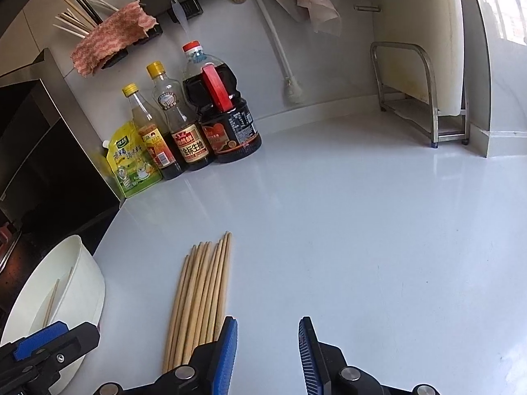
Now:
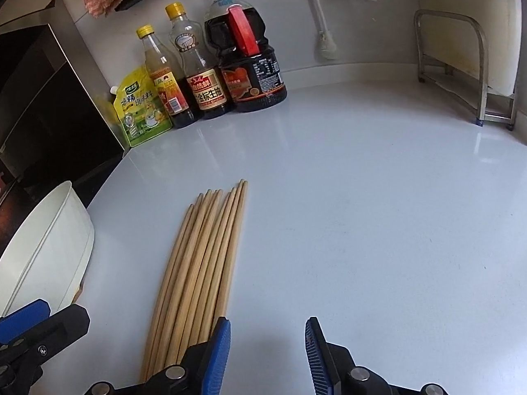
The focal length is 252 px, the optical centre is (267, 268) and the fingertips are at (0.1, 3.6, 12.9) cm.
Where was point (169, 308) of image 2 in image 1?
[177, 344]
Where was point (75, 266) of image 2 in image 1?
[92, 311]
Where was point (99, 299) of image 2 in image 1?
[114, 339]
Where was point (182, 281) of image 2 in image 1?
[186, 321]
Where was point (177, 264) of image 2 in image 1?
[181, 306]
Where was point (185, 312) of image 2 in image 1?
[190, 347]
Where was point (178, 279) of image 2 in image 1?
[183, 318]
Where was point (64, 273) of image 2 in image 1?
[84, 317]
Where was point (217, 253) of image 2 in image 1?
[212, 295]
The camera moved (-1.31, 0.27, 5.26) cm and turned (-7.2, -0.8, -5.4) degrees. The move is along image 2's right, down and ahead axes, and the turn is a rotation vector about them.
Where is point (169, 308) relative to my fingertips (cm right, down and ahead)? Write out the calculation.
Match in image 1: (177, 344)
Lens distortion: too large to triangulate
Depth ≈ 17.3 cm
Right of the camera ≈ -7.2 cm
Down from the camera ≈ 2.9 cm
Offset = (right, down, depth) - fingertips = (-7.2, 2.9, 17.3) - (0.1, 3.6, 12.9) = (-7.3, -0.7, 4.4) cm
Between the fingers? no
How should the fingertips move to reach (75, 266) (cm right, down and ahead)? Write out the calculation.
Match in image 1: (92, 311)
Lens distortion: too large to triangulate
Depth ≈ 22.0 cm
Right of the camera ≈ -21.4 cm
Down from the camera ≈ -0.2 cm
Offset = (right, down, depth) - fingertips = (-21.4, -0.2, 22.0) - (0.1, 3.6, 12.9) = (-21.5, -3.8, 9.1) cm
Between the fingers? no
